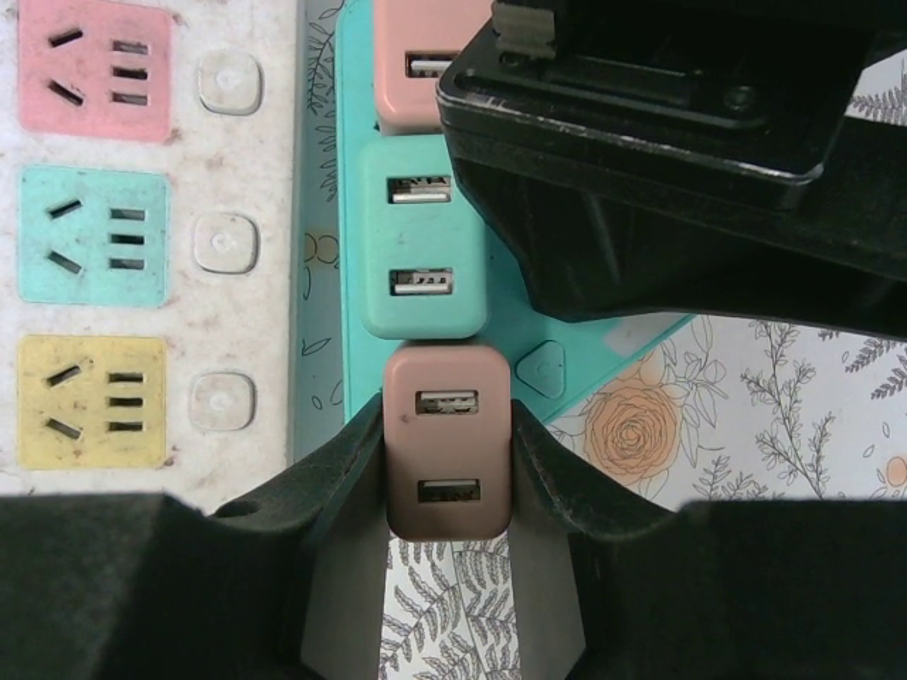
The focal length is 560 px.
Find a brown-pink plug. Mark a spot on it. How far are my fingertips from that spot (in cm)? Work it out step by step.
Where the fingertips would meet: at (449, 409), depth: about 14.9 cm
Brown-pink plug: at (448, 446), depth: about 11.1 cm
Forward = object depth - fingertip depth = 11.1 - 14.9 = -3.8 cm
Right of the fingertips: about 0.0 cm
Down from the fingertips: about 0.3 cm
Distance = sqrt(forward^2 + right^2 + down^2) = sqrt((-3.8)^2 + 0.0^2 + 0.3^2) = 3.8 cm
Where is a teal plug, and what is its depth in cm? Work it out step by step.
Position in the image: (421, 233)
Edges: (418, 135), (418, 339)
Size in pixels = 339 - 135 = 204 px
True size: about 4.0 cm
Distance from the camera = focal length * true size / size in pixels = 560 * 4.0 / 204 = 11.0 cm
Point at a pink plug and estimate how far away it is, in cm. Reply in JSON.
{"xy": [427, 57], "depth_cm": 10.8}
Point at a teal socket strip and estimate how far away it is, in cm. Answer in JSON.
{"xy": [546, 373], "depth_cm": 15.6}
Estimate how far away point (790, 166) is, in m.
0.060
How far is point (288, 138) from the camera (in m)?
0.149
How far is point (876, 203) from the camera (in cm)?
6.3
